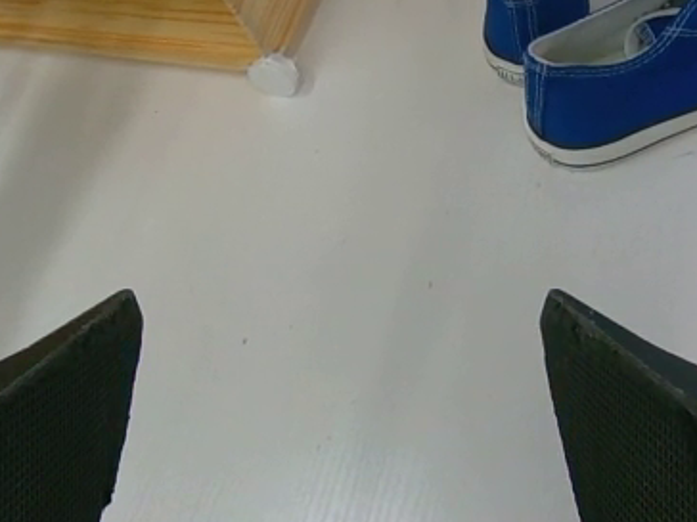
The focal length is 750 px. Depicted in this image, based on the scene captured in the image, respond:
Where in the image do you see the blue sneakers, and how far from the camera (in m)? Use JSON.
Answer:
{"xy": [696, 31], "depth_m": 0.387}

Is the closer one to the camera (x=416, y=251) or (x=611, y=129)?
(x=611, y=129)

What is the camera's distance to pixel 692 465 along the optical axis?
8.6 cm

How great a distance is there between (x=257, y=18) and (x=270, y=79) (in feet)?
0.157

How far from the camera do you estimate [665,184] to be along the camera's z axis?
1.372ft

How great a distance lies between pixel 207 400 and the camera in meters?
0.455

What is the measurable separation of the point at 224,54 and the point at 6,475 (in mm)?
493

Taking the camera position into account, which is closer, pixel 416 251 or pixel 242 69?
pixel 416 251

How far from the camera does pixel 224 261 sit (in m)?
0.493

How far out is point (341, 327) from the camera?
44.7 centimetres

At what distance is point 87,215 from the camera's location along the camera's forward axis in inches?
21.65

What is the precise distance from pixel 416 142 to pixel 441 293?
10.7 cm

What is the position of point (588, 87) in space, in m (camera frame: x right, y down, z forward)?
(0.128, -0.093, 0.393)

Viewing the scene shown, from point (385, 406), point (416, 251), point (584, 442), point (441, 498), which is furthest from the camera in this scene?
point (416, 251)

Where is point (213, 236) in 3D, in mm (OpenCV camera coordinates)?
(-91, -17, 505)

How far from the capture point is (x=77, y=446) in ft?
0.381

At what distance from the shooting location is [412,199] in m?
0.466

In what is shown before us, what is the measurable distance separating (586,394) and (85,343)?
0.265ft
